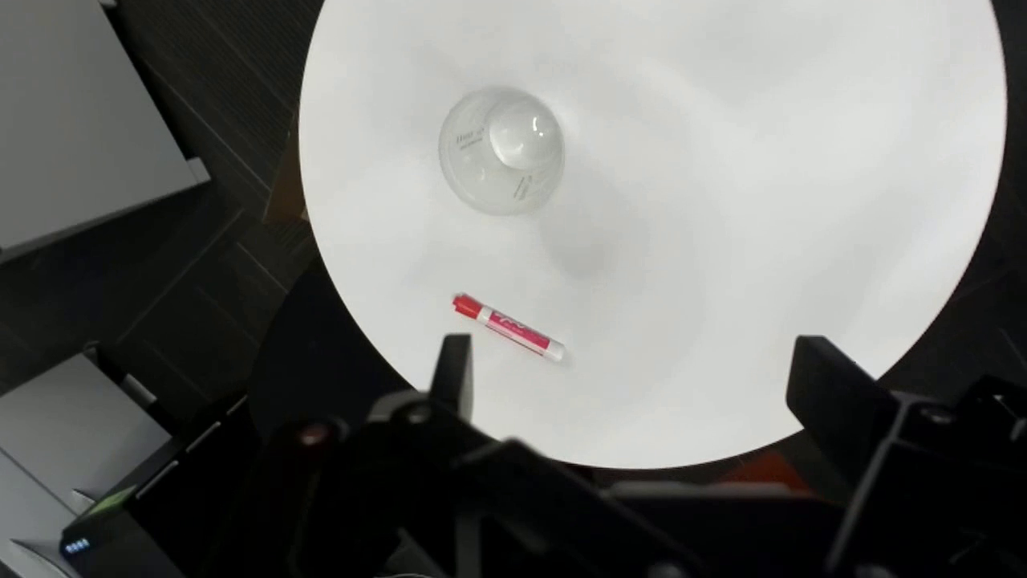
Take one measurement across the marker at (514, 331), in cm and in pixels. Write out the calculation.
Actual size ≈ 12.2 cm
Edge pixels: (453, 299), (563, 356)
Apparent size = √((563 − 453)² + (356 − 299)²) = 124 px
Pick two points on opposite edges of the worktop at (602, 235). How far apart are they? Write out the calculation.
Actual size ≈ 60.6 cm
Edge pixels: (314, 235), (980, 235)
Apparent size = 980 − 314 = 666 px
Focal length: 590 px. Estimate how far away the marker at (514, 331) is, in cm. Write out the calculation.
Distance from the camera = focal length × actual size ÷ apparent size = 590 × 12.2 ÷ 124 = 58.0 cm
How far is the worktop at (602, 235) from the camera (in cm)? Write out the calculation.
Distance from the camera = focal length × actual size ÷ apparent size = 590 × 60.6 ÷ 666 = 53.7 cm
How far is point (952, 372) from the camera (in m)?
1.25
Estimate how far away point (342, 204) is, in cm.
57.8
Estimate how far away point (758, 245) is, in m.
0.53
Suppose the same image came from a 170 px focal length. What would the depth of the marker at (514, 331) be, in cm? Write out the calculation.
Distance from the camera = focal length × actual size ÷ apparent size = 170 × 12.2 ÷ 124 = 16.7 cm
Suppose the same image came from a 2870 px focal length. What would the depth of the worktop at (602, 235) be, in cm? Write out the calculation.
Distance from the camera = focal length × actual size ÷ apparent size = 2870 × 60.6 ÷ 666 = 261.1 cm
